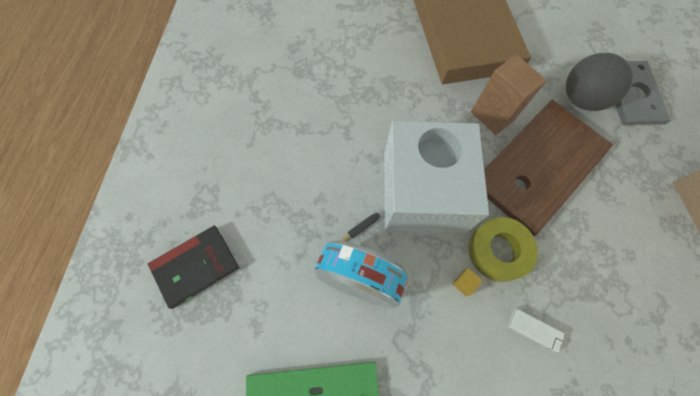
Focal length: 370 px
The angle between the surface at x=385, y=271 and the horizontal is 27°.
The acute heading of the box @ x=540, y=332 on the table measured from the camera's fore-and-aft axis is 66°.
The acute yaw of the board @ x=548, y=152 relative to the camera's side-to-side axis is 45°.
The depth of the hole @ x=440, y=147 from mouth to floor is 0.9 inches.
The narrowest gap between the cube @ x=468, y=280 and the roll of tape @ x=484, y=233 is 0.4 inches.
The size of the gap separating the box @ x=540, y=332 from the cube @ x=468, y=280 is 1.7 inches.
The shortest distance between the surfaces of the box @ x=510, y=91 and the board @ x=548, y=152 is 0.6 inches.
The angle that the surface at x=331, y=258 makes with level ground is 44°.
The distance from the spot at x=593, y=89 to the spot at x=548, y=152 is 3.3 inches.
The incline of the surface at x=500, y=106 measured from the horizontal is 90°.
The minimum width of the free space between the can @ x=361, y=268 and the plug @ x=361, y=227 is 0.5 inches.
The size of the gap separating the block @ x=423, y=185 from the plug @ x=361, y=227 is 0.2 inches.
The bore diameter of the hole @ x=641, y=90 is 1.0 inches.
